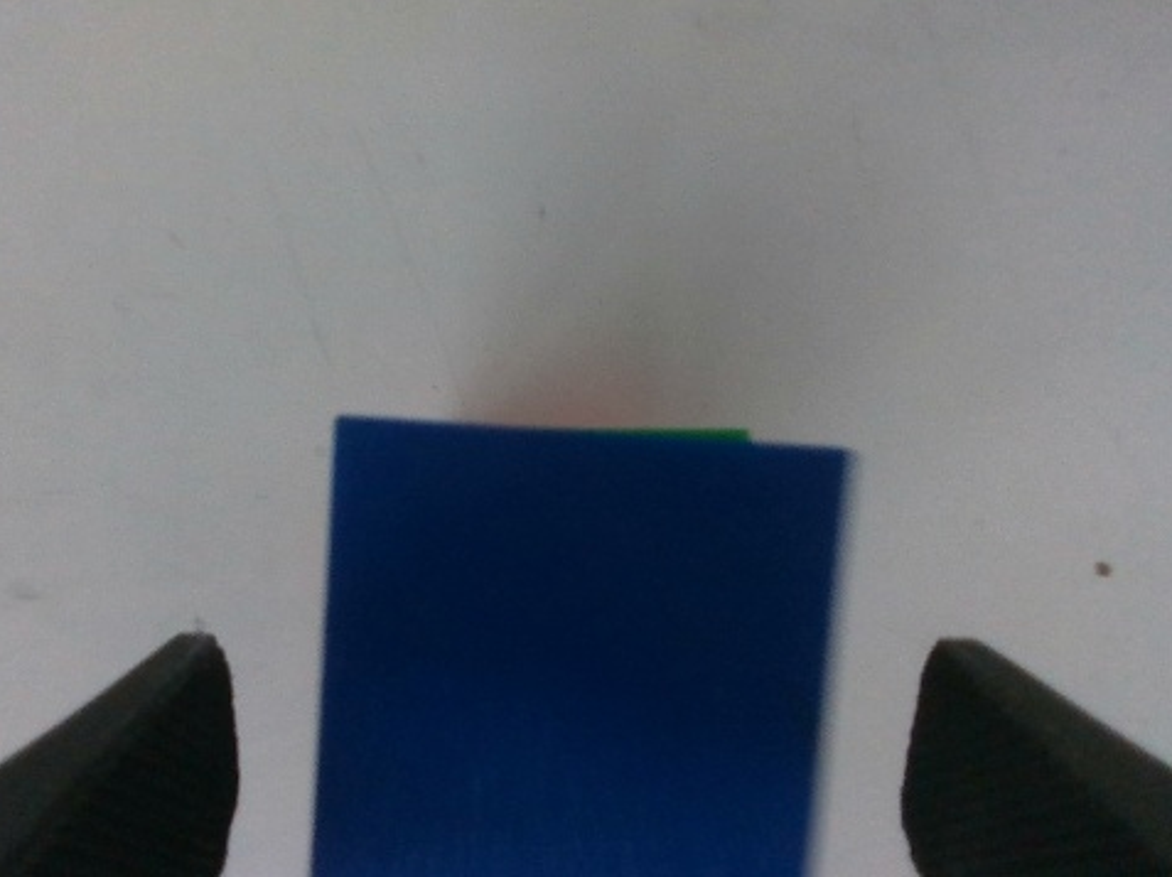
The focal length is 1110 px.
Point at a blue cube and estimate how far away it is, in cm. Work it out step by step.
Location: (576, 644)
Edge pixels: (325, 646), (826, 673)
Apparent size = √((826 - 325)² + (673 - 646)²) = 502 px
True size ≈ 7.3 cm
Depth = focal length × true size / apparent size = 1110 × 7.3 / 502 = 16.1 cm
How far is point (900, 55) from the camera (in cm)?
27.4
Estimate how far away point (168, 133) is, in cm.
26.6
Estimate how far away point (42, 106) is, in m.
0.265
